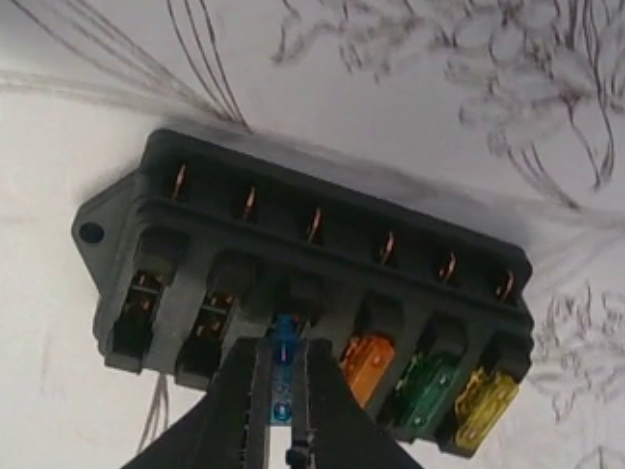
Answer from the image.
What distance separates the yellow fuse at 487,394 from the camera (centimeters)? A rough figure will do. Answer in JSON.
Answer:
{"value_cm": 17}
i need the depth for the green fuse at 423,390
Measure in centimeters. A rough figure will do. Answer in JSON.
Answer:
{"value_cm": 17}
